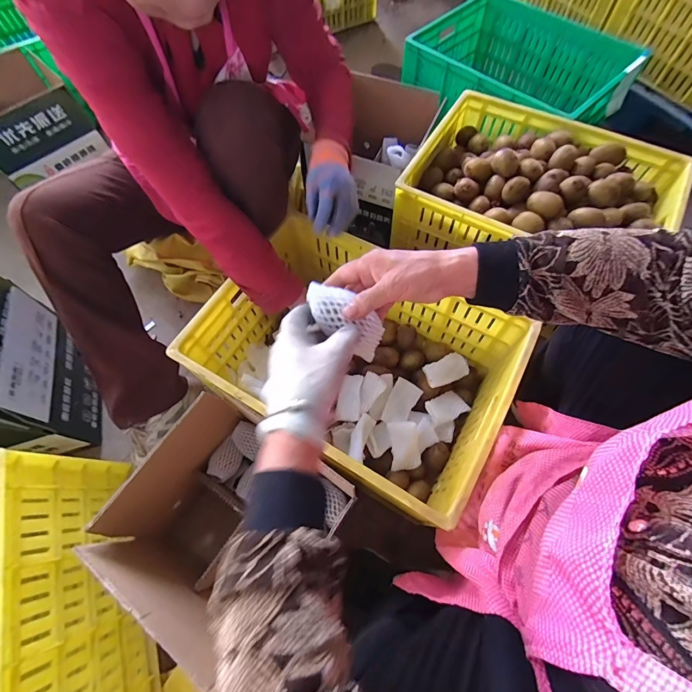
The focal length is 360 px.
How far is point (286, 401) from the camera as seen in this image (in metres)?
0.276

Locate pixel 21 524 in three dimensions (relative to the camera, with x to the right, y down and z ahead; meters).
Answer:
(-0.423, 0.232, 0.467)

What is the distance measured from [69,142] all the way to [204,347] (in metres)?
0.825

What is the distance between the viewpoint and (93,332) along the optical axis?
613 mm

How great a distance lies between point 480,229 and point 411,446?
427mm

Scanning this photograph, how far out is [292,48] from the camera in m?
0.583

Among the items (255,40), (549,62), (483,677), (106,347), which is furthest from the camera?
(549,62)

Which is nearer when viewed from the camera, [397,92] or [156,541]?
[156,541]

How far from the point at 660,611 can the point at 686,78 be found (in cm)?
136.5

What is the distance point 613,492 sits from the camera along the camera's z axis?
8.71 inches

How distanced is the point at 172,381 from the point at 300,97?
23.98 inches

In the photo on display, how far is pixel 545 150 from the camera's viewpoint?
2.500 ft

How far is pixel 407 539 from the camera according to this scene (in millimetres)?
660

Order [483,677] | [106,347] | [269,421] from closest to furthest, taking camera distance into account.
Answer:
[269,421]
[483,677]
[106,347]

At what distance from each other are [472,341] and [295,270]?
1.270 feet

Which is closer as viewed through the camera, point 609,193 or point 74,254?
point 74,254

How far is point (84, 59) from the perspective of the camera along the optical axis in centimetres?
41.1

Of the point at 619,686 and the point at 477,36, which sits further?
the point at 477,36

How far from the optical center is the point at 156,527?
61.1cm

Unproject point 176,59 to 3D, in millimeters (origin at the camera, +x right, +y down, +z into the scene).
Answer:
(-239, -403, 505)

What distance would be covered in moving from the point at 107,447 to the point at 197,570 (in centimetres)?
33.6

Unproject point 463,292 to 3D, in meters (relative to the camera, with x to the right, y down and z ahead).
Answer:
(0.116, -0.053, 0.356)

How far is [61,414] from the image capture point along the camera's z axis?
66.8 centimetres
